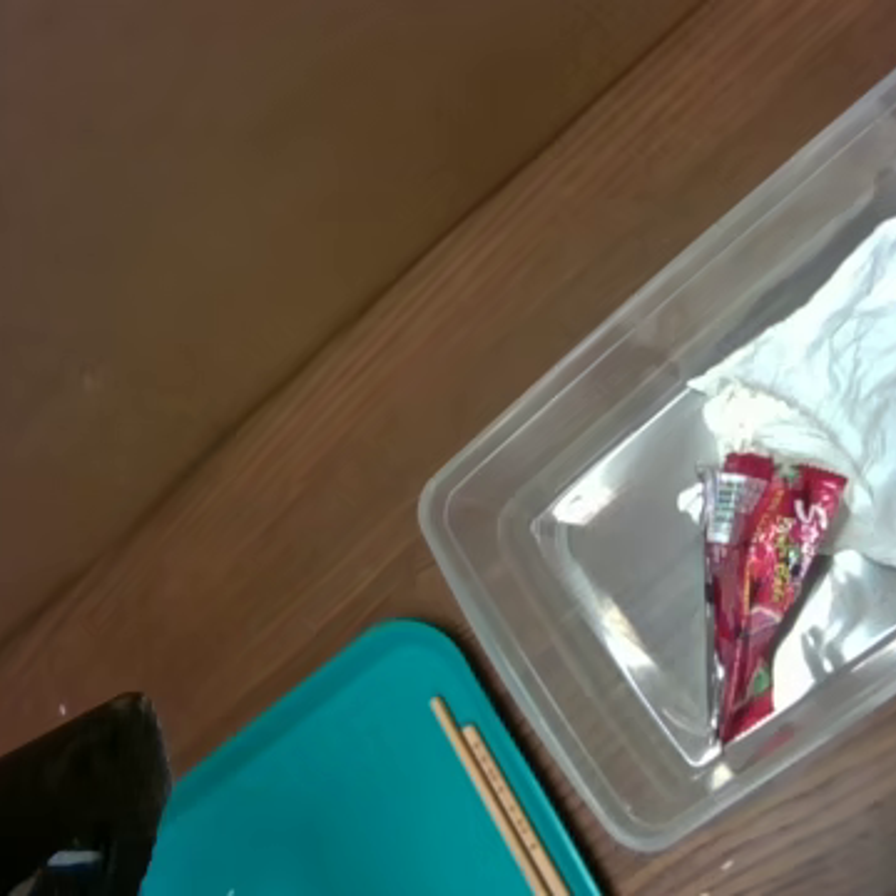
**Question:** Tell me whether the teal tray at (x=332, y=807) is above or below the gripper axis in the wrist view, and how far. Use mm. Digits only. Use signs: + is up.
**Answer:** -327

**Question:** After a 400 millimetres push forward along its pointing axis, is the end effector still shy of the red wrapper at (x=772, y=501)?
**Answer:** No

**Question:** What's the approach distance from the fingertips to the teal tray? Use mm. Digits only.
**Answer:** 275

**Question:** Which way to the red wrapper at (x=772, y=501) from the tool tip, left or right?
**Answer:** right

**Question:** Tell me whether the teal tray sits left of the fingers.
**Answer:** Yes

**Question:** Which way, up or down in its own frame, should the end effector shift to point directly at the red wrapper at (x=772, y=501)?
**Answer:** down

